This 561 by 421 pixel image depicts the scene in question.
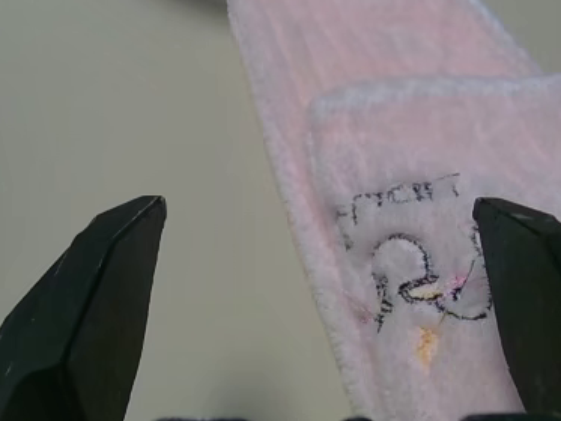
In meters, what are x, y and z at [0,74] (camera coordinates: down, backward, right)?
(-0.057, -0.240, -0.118)

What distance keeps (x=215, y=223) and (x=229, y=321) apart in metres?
0.04

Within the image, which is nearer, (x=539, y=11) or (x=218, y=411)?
(x=218, y=411)

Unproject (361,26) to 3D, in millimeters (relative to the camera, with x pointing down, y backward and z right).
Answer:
(-85, -272, 38)

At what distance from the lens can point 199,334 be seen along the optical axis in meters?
0.17

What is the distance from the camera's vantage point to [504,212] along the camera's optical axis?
0.12m

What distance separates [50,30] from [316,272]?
0.17m

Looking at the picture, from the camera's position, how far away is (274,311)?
175 mm

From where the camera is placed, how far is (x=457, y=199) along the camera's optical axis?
0.19 m

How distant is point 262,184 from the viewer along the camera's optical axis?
207 mm

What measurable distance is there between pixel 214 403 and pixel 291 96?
12.7 centimetres

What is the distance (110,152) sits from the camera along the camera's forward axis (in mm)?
213

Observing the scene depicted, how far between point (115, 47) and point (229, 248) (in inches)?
4.83

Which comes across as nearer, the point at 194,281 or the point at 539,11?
the point at 194,281

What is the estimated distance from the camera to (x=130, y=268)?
10.4 centimetres

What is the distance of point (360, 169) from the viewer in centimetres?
20.3

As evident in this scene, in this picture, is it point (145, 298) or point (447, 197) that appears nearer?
point (145, 298)

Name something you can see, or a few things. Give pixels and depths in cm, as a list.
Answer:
- towel (382, 110): 21.0 cm
